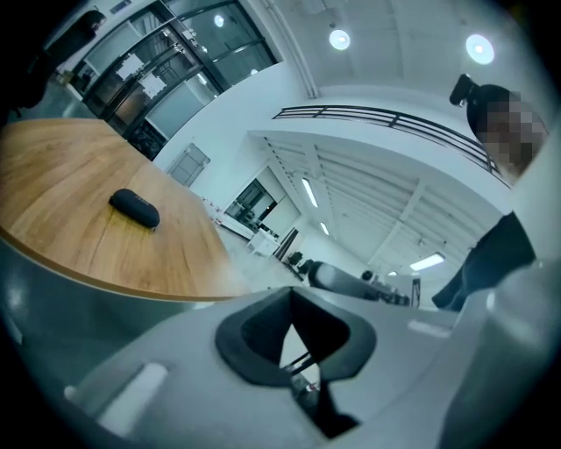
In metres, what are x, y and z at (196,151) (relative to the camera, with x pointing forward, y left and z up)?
(2.411, 2.018, 1.584)

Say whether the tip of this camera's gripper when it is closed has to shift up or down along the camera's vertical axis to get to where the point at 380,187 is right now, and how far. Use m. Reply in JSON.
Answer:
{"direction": "up", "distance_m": 0.615}

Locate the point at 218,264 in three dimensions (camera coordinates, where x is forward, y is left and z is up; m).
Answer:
(0.461, 0.262, -0.164)

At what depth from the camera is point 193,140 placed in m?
2.289

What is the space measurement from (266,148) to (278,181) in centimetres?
144.6

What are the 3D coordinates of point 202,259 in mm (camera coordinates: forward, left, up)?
(406, 297, -131)

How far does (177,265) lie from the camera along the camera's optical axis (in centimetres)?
29.3

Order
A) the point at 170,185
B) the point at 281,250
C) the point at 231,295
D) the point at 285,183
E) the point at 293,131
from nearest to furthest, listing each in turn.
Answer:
1. the point at 231,295
2. the point at 170,185
3. the point at 293,131
4. the point at 285,183
5. the point at 281,250

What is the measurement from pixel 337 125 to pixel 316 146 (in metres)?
0.674

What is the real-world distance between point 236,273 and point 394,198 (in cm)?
237.4

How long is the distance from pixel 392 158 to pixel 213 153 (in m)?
3.416

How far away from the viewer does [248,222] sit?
4.877 metres

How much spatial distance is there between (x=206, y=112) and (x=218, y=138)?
654mm

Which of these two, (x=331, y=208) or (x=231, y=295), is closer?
(x=231, y=295)

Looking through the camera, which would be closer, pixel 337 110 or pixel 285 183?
pixel 337 110

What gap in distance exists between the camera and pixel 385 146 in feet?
3.632

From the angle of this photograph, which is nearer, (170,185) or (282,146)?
(170,185)

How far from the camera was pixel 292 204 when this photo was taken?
565.6 cm

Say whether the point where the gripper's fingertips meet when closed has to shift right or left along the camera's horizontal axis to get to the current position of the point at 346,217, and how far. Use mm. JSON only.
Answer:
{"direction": "right", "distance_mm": 1613}

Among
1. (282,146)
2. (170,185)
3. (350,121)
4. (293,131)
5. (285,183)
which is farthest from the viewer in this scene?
(285,183)

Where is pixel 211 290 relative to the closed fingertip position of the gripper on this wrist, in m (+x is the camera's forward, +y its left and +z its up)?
(0.213, 0.223, -0.144)

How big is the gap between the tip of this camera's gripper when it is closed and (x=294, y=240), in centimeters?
601.5

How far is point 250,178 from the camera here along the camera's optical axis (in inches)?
143.92

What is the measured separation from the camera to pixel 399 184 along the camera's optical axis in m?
1.509

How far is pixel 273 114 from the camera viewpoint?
3.023m

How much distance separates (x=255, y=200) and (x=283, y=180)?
1229 mm

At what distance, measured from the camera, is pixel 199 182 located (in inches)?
110.58
